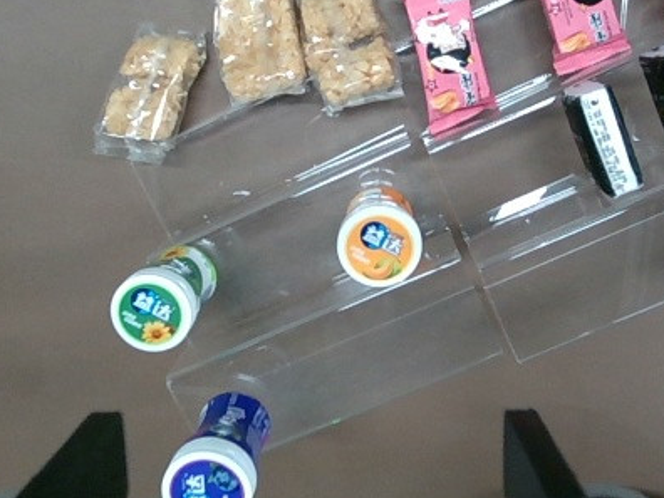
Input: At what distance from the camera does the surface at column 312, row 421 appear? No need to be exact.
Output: 64 cm or so.
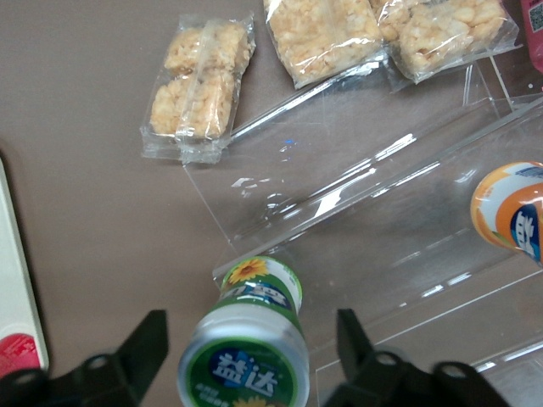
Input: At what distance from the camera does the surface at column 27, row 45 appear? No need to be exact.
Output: 29 cm or so.
